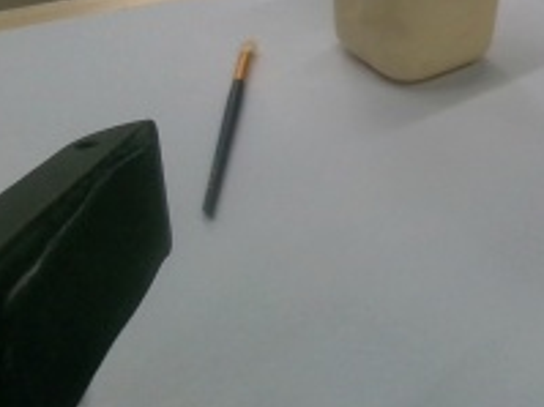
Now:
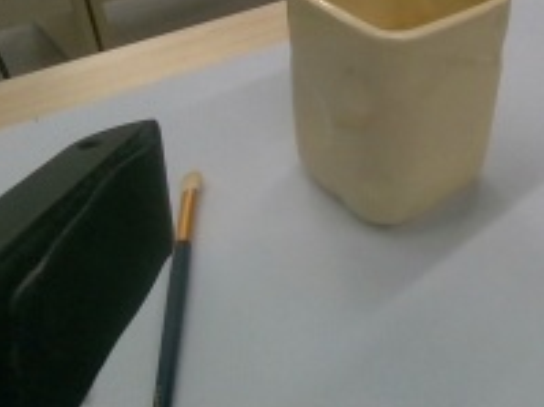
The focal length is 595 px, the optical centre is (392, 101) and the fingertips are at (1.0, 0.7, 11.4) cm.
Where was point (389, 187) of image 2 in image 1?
[404, 39]
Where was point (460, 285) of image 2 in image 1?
[461, 123]
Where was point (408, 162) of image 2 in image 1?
[421, 16]
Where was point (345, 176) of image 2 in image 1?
[371, 35]
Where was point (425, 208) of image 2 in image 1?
[436, 71]
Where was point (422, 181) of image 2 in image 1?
[433, 39]
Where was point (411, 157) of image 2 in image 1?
[423, 12]
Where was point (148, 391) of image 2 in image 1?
[206, 167]
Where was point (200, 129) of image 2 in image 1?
[255, 20]
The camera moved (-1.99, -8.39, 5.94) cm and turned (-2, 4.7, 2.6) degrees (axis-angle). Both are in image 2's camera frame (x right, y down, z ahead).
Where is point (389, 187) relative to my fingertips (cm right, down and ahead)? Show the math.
In image 1: (404, 39)
Lens distortion: small
With the camera's turn undone = (404, 39) rotated by (2, -4.7, -2.6) degrees = (352, 18)
Disparity in y = 18 − 187 = -169 px
Pixels from centre = 18 − 101 = -83 px
Depth = (focal length × move down − pixels from centre × move ahead) / disparity = (595 × (-8.39) − (-83) × 5.94) / (-169) = (-4992.05 − (-493.02)) / (-169) = -4499.03 / (-169) = 26.6 cm
Right of the camera = (x − centre x) × depth / focal length = (389 − 392) × 26.6 / 595 = -0.1 cm
Down from the camera = (y − centre y) × depth / focal length = (187 − 101) × 26.6 / 595 = 3.8 cm
Offset = (right, down, depth) − fingertips = (-0.1, 3.8, 26.6) − (1.0, 0.7, 11.4) = (-1.1, 3.1, 15.2) cm
Would the fingertips close on that exact spot? no
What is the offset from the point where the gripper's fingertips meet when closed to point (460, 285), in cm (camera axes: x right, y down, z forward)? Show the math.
In image 1: (461, 123)
Lens distortion: small
With the camera's turn undone = (461, 123) rotated by (2, -4.7, -2.6) degrees = (412, 100)
Disparity in y = 100 − 285 = -185 px
Pixels from centre = 100 − 101 = -1 px
Depth = (focal length × move down − pixels from centre × move ahead) / disparity = (595 × (-8.39) − (-1) × 5.94) / (-185) = (-4992.05 − (-5.94)) / (-185) = -4986.11 / (-185) = 27.0 cm
Right of the camera = (x − centre x) × depth / focal length = (460 − 392) × 27.0 / 595 = 3.1 cm
Down from the camera = (y − centre y) × depth / focal length = (285 − 101) × 27.0 / 595 = 8.3 cm
Offset = (right, down, depth) − fingertips = (3.1, 8.3, 27.0) − (1.0, 0.7, 11.4) = (2.1, 7.6, 15.6) cm
Would the fingertips close on that exact spot? no
